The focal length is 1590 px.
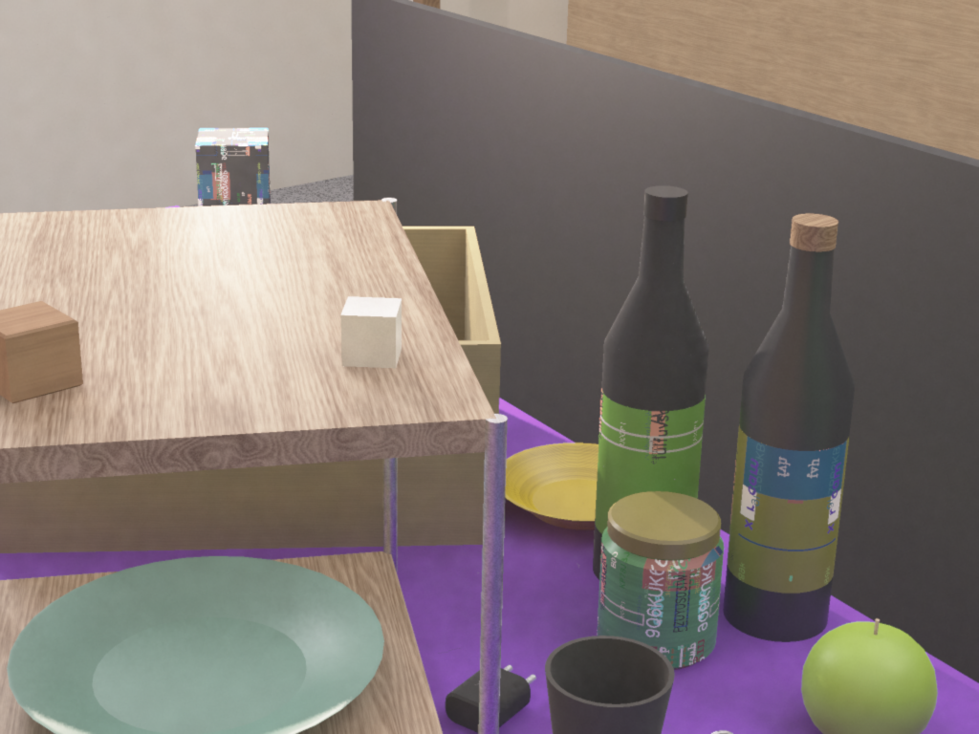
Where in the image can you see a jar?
(662,574)

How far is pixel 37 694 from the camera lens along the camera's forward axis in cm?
98.8

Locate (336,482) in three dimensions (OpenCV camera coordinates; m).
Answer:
(-0.118, 0.089, 1.225)

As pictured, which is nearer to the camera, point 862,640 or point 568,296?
point 862,640

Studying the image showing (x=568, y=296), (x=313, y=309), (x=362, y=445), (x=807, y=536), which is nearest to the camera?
(x=362, y=445)

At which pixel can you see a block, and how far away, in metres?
(371, 332), 0.810 metres

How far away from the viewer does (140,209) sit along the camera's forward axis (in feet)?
3.508

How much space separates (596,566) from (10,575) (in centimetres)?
44.2

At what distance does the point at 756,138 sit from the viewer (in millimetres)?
1558

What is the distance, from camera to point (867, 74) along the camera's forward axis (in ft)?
15.163

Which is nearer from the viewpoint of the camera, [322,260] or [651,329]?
[322,260]

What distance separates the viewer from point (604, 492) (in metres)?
1.178

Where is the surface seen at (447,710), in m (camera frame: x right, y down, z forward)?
(-0.027, 0.223, 1.029)

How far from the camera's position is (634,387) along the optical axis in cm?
112.9

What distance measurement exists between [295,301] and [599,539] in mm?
386

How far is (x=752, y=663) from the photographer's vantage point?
1.104 metres

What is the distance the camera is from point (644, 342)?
44.10 inches

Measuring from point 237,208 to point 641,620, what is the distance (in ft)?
1.282

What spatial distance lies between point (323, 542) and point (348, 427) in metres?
0.512
